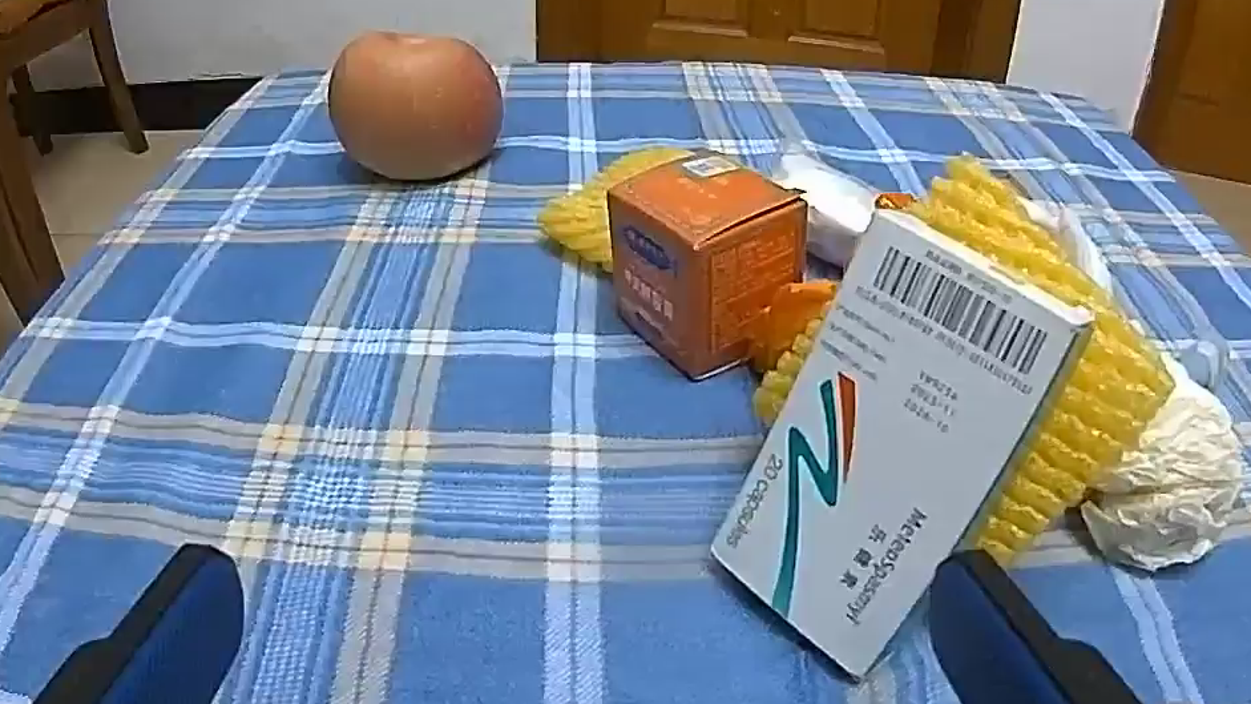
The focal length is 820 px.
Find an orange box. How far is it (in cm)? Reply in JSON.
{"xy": [702, 233], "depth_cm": 22.2}
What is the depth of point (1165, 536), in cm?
17.4
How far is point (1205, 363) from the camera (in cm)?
22.6
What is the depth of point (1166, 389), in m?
0.139
